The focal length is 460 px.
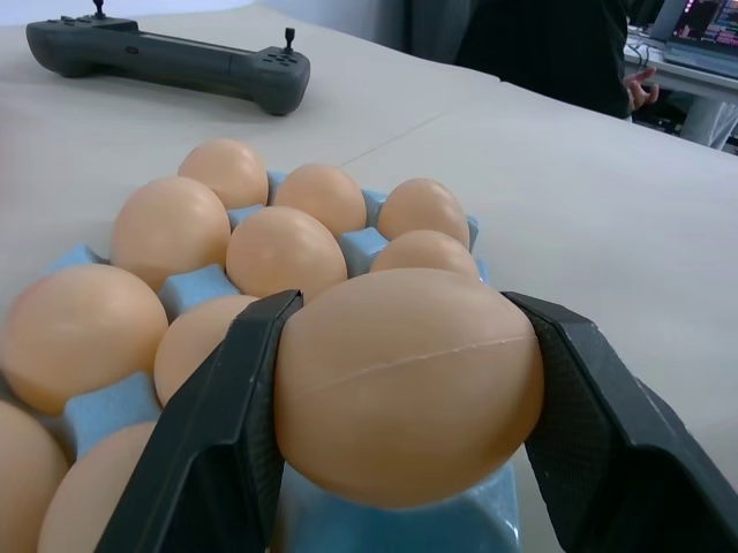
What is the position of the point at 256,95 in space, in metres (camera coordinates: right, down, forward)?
(-0.088, -0.145, 0.360)

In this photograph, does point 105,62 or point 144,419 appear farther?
point 105,62

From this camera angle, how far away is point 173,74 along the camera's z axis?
0.369 metres

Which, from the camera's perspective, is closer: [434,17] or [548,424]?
[548,424]

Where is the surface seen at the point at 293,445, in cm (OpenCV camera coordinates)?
(-1.2, 2.7, 7.2)

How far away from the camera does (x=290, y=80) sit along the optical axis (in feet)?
1.155

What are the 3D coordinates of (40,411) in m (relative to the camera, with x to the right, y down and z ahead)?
(-0.083, 0.034, 0.114)

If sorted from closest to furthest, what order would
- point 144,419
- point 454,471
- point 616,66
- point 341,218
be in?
point 454,471 → point 144,419 → point 341,218 → point 616,66

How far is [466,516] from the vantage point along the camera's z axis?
0.089 m

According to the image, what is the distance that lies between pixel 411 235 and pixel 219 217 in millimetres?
70

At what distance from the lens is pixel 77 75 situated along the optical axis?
0.364 meters

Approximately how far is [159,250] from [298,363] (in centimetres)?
10.6

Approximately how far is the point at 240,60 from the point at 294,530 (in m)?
0.363

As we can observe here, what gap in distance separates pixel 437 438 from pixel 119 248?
0.459 ft

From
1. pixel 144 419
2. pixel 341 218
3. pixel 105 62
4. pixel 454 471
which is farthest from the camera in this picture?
pixel 105 62

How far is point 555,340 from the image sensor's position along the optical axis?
7.5cm

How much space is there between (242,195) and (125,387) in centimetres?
10.5

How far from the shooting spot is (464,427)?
68mm

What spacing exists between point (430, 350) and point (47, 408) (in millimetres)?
102

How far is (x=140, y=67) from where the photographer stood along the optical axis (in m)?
0.370

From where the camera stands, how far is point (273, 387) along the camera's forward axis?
0.073m

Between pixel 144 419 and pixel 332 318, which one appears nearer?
pixel 332 318

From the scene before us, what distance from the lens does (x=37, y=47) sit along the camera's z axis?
1.132 feet
